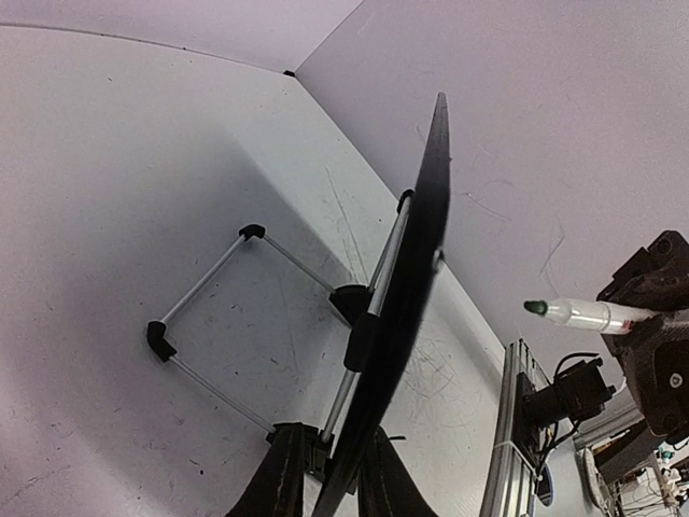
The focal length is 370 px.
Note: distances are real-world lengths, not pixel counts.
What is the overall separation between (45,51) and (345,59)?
0.581m

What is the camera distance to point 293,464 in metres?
0.069

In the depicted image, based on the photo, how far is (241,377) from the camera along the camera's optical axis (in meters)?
0.234

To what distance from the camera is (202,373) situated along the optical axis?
21.4 cm

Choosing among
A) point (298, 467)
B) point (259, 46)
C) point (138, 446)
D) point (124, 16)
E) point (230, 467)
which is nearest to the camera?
point (298, 467)

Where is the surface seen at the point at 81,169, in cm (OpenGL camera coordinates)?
(-19.2, 6.2, -22.7)

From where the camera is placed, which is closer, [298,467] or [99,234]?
[298,467]

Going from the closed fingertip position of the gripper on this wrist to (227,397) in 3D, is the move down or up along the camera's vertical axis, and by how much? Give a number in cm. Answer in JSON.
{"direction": "down", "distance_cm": 4.2}

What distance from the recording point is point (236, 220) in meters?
0.325

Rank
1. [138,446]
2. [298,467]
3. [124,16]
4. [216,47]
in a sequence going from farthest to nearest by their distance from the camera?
[216,47]
[124,16]
[138,446]
[298,467]

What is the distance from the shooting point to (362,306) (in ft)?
1.147

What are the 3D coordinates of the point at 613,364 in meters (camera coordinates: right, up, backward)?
(0.528, -0.214, -0.536)

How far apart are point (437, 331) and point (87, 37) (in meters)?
0.585

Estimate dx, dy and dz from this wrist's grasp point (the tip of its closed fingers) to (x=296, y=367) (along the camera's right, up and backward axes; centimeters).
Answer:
(-3.0, -3.8, -18.0)

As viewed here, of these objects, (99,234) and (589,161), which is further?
(589,161)

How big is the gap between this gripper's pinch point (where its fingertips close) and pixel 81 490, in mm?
140

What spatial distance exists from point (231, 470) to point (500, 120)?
0.662 meters

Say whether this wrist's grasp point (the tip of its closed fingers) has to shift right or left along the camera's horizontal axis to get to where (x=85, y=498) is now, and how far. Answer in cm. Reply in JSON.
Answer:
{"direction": "left", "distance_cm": 12.0}

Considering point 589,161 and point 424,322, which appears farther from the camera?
point 589,161

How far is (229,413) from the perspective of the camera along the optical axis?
21.0 cm

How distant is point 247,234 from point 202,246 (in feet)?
0.161

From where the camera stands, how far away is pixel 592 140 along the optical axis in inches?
20.68

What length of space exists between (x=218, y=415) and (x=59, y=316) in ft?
0.368

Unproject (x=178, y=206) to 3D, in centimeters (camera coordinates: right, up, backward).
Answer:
(-13.0, 3.8, -28.4)

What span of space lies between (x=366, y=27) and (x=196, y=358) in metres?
0.707

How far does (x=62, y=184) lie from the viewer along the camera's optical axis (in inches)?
8.19

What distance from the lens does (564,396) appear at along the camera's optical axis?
43.8cm
